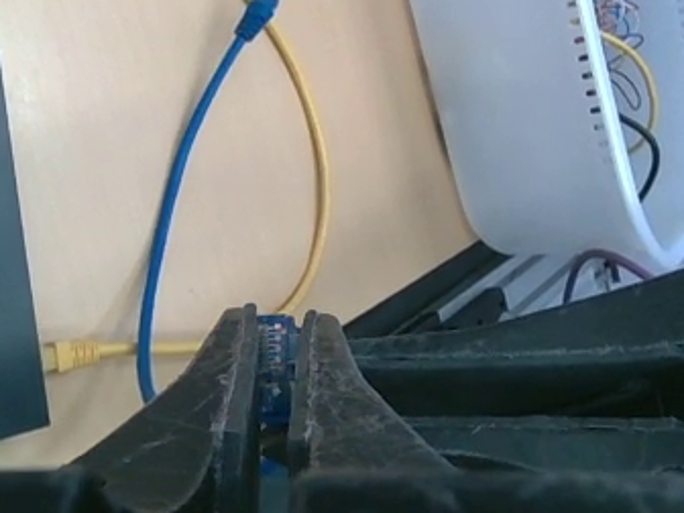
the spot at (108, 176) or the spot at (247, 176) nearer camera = spot at (108, 176)
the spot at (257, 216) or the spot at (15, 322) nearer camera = spot at (15, 322)
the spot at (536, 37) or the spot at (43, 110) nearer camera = spot at (43, 110)
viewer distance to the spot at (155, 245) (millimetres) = 402
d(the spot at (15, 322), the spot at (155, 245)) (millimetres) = 98
